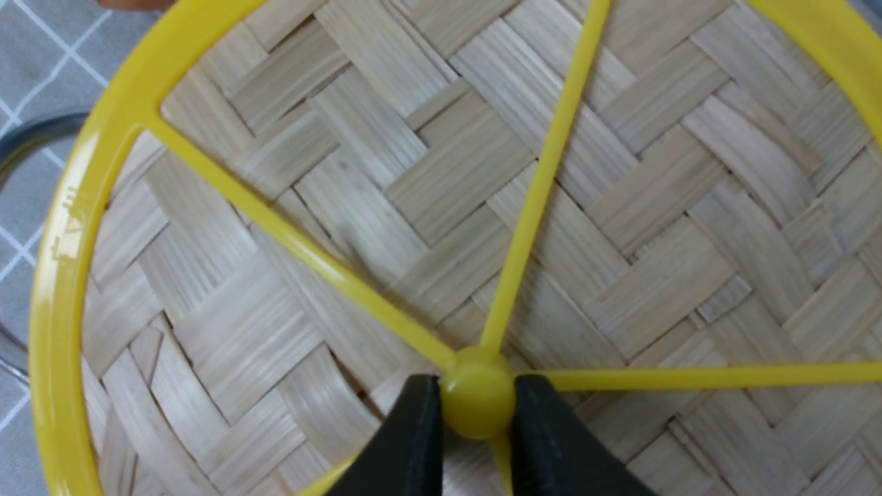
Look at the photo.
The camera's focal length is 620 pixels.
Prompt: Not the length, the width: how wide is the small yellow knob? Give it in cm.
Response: approx. 1.3 cm

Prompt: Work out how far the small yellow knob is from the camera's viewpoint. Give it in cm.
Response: approx. 10.7 cm

